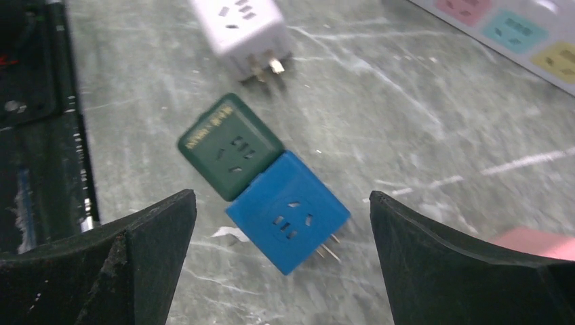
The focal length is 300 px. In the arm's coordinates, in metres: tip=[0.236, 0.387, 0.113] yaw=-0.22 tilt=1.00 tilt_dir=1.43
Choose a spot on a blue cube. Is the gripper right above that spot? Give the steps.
Blue cube: at (288, 213)
Where the gripper would land: (292, 197)
Error right in the picture ≈ -0.002 m
Error up in the picture ≈ -0.010 m
Picture right, in the arm's axes = (cos(yaw), sin(yaw)) = (cos(-0.22), sin(-0.22)) = (0.976, -0.218)
Picture up, in the arm's axes = (-sin(yaw), cos(yaw)) = (0.218, 0.976)
Move = error right · picture right + error up · picture up = -0.002 · (0.976, -0.218) + (-0.010) · (0.218, 0.976) = (-0.004, -0.009) m
Target = tip + move = (0.236, 0.387) + (-0.004, -0.009) = (0.232, 0.378) m
Distance to move = √((-0.004)² + (-0.009)²) = 0.010 m
Lined up (within 0.02 m)? 0.010 < 0.02, so yes
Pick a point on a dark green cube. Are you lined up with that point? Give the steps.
Dark green cube: at (230, 147)
Where the gripper would land: (292, 197)
Error right in the picture ≈ -0.041 m
Error up in the picture ≈ 0.034 m
Picture right, in the arm's axes = (cos(yaw), sin(yaw)) = (cos(-0.22), sin(-0.22)) = (0.976, -0.218)
Picture up, in the arm's axes = (-sin(yaw), cos(yaw)) = (0.218, 0.976)
Move = error right · picture right + error up · picture up = -0.041 · (0.976, -0.218) + 0.034 · (0.218, 0.976) = (-0.033, 0.042) m
Target = tip + move = (0.236, 0.387) + (-0.033, 0.042) = (0.203, 0.429) m
Distance to move = √((-0.033)² + 0.042²) = 0.053 m
Lined up (within 0.02 m)? 0.053 ≥ 0.02, so no
